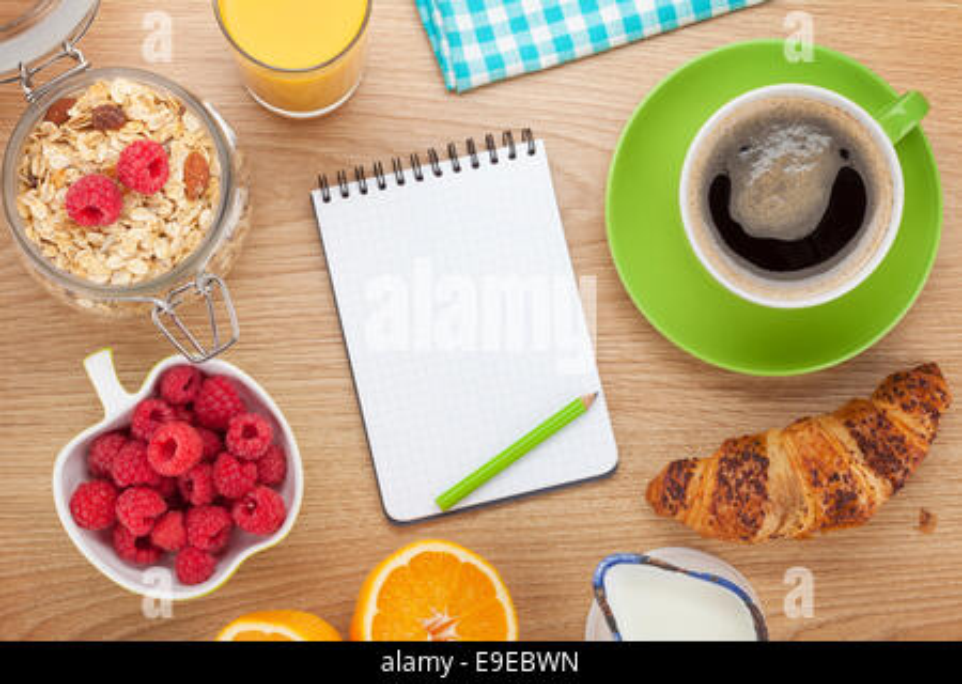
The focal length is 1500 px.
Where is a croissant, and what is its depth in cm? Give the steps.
Location: (809, 467)
Edges: (659, 514), (950, 402)
Size in the image = sqrt((950 - 659)**2 + (514 - 402)**2) = 312 px
Real size ~ 14.2 cm
Distance = focal length * real size / size in the image = 1500 * 14.2 / 312 = 68.3 cm
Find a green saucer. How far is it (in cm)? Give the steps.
Location: (687, 276)
Edges: (644, 101), (866, 345)
Size in the image = sqrt((866 - 644)**2 + (345 - 101)**2) = 330 px
Real size ~ 15.2 cm
Distance = focal length * real size / size in the image = 1500 * 15.2 / 330 = 69.1 cm
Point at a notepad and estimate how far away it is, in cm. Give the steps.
Location: (462, 323)
Edges: (428, 152), (501, 499)
Size in the image = sqrt((501 - 428)**2 + (499 - 152)**2) = 355 px
Real size ~ 16.8 cm
Distance = focal length * real size / size in the image = 1500 * 16.8 / 355 = 71.0 cm
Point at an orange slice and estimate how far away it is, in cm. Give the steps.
Location: (435, 597)
Edges: (358, 599), (509, 597)
Size in the image = sqrt((509 - 358)**2 + (599 - 597)**2) = 151 px
Real size ~ 6.7 cm
Distance = focal length * real size / size in the image = 1500 * 6.7 / 151 = 66.6 cm
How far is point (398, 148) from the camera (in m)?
0.715
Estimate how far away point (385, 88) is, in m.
0.713
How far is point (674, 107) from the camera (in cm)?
69.0
